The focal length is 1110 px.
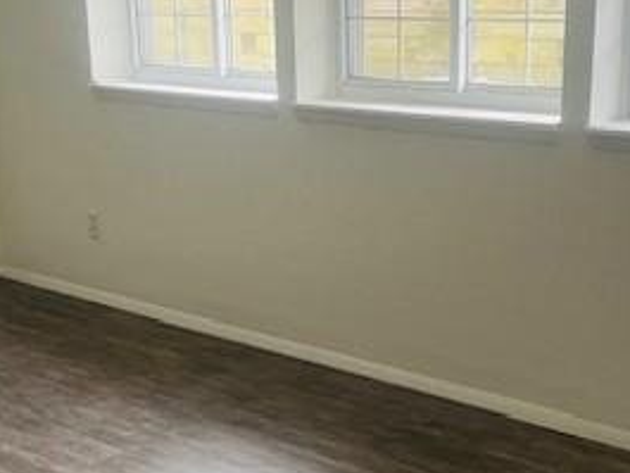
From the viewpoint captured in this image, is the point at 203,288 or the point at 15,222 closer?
the point at 203,288

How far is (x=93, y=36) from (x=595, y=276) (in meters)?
2.59

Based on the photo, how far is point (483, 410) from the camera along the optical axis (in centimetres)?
381

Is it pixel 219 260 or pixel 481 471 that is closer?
pixel 481 471

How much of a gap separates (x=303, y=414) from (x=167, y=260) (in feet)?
4.45

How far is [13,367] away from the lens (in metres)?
4.39

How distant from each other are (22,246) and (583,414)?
10.5 feet

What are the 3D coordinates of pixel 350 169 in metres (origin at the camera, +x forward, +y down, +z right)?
(4.08, -0.24, 0.13)

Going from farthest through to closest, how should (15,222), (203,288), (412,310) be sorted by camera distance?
(15,222), (203,288), (412,310)

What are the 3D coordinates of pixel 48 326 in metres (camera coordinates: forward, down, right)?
(4.91, 0.40, -1.17)

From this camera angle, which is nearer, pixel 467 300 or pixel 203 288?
pixel 467 300

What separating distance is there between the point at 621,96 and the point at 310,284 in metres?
1.44

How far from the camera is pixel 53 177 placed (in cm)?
538

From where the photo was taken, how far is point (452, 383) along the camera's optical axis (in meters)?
3.92

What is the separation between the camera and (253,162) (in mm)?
4433

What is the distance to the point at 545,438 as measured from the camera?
11.6ft

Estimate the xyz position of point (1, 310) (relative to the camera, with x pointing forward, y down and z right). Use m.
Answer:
(5.19, 0.35, -1.45)

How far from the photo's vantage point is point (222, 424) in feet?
12.3

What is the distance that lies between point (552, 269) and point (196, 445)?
4.23 ft

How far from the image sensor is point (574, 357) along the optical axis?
11.7ft

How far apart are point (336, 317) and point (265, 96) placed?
929mm

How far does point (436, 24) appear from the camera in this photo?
13.0 ft

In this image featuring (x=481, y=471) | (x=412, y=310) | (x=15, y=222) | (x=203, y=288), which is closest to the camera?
(x=481, y=471)
